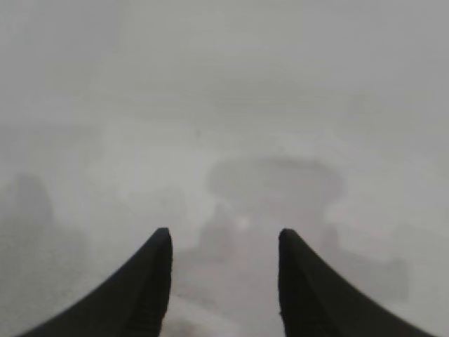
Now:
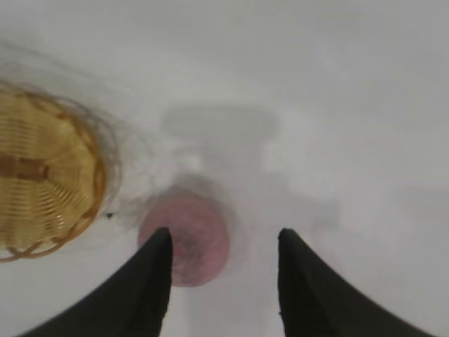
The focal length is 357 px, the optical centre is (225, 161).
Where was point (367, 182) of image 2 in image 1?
[391, 290]
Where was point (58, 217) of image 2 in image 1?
out of view
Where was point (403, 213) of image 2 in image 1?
out of view
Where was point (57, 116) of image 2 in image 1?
out of view
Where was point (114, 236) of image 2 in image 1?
out of view
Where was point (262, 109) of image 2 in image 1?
[238, 222]
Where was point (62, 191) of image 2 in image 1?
out of view
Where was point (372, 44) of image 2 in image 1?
[349, 121]
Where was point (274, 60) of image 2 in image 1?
[240, 164]
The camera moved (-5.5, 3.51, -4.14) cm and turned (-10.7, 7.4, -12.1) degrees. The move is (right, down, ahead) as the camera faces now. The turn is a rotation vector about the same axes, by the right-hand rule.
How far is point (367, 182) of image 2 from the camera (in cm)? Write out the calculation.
In image 1: (391, 290)
Lens distortion: small
With the camera's turn undone = (391, 290) rotated by (10.7, -7.4, 12.1) degrees = (310, 239)
Disparity in x = 310 - 367 = -57 px
Pixels from centre = 310 - 225 = 85 px
Depth = (focal length * move right - pixels from centre * move ahead) / disparity = (357 * (-5.5) - 85 * (-4.14)) / (-57) = (-1963.5 - (-351.9)) / (-57) = -1611.6 / (-57) = 28.3 cm
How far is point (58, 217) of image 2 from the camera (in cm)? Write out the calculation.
In image 1: out of view, so can't triangulate
Estimated depth: about 26.4 cm
